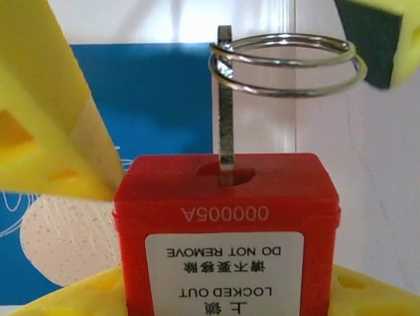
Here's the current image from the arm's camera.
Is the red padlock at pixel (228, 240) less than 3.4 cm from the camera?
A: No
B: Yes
A

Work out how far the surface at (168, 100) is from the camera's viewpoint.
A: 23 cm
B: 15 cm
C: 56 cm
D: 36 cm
C

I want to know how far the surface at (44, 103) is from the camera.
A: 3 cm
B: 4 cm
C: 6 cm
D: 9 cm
C

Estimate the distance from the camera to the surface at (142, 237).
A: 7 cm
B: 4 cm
A

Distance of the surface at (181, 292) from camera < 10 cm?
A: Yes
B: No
A

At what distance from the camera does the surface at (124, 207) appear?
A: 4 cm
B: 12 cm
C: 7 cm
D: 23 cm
C

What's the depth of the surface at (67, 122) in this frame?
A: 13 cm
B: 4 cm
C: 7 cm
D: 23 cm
C

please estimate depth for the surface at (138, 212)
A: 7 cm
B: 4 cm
A

